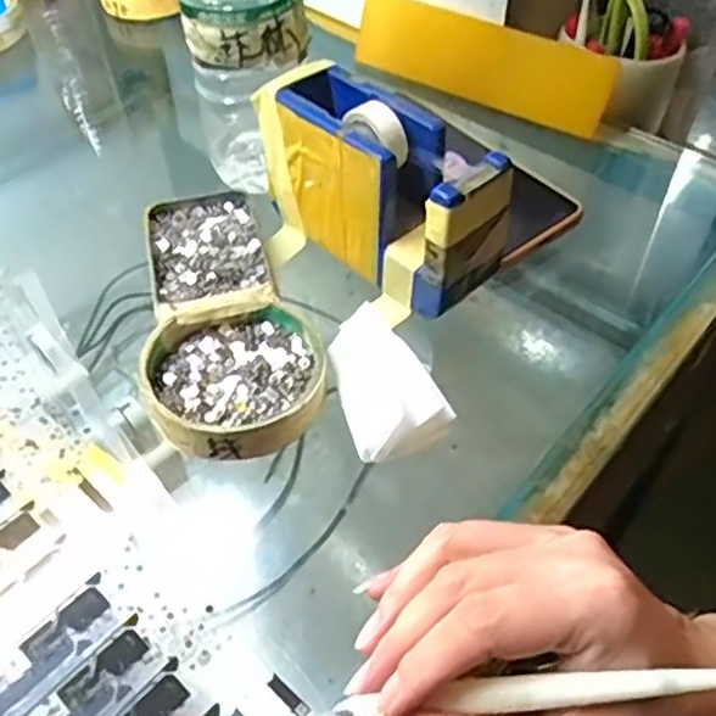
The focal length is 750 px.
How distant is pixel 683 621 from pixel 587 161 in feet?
1.096

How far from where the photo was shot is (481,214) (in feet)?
1.140

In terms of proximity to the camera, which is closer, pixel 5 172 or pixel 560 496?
pixel 560 496

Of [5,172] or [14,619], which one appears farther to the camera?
[5,172]

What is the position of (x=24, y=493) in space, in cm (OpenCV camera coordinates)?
(-13.7, 5.6, 30.9)

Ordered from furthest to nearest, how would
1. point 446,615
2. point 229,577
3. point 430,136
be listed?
1. point 229,577
2. point 430,136
3. point 446,615

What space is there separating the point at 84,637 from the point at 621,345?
0.452 meters

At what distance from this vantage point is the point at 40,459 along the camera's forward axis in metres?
0.319

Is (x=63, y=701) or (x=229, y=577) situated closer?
(x=63, y=701)

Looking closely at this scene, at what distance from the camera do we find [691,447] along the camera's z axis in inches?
53.28

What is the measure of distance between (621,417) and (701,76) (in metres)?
0.308

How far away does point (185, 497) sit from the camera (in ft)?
1.546

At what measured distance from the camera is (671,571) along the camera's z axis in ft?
4.261

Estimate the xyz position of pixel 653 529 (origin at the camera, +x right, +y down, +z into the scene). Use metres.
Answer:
(0.511, 0.296, 1.296)

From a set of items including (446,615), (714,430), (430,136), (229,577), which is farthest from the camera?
(714,430)

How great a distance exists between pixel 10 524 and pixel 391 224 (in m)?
0.216

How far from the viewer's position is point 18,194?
77.5 centimetres

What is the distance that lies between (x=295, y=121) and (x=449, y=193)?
9.9 centimetres

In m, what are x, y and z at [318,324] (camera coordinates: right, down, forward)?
(-0.032, -0.027, 0.599)

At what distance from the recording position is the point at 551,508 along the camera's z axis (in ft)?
1.048

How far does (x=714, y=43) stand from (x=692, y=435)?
3.169 feet

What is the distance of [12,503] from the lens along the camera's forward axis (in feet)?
1.003

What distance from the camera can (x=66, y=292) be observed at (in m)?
0.642
